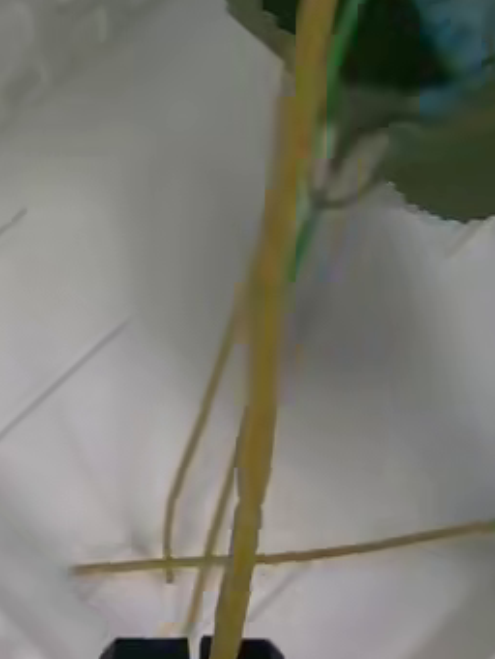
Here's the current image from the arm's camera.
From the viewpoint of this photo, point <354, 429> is 0.283 meters away.
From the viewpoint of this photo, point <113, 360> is 0.263 meters away.
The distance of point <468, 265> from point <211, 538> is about 0.138 meters.
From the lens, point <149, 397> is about 0.267 meters away.
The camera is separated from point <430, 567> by 0.292 meters.
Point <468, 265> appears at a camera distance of 0.288 meters.
